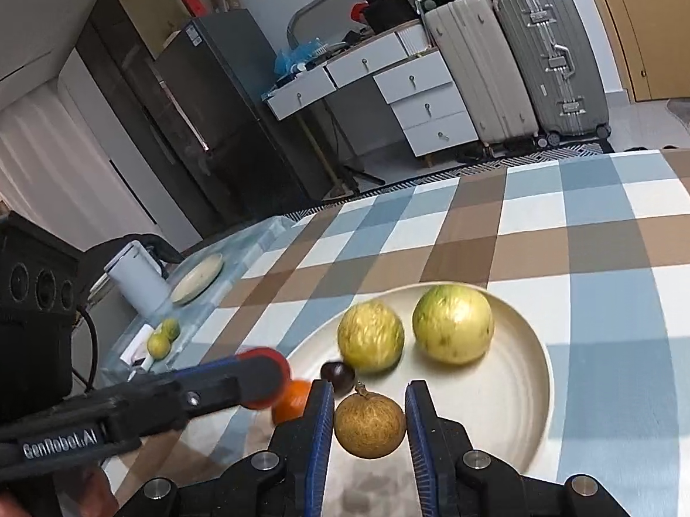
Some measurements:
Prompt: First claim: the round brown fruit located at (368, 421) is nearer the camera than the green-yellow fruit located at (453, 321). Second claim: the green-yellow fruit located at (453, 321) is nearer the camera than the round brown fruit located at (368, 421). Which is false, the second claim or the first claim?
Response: the second claim

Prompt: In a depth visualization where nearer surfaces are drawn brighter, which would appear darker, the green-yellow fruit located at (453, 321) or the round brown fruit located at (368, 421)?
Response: the green-yellow fruit

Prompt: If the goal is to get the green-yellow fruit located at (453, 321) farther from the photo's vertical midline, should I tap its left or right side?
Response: left

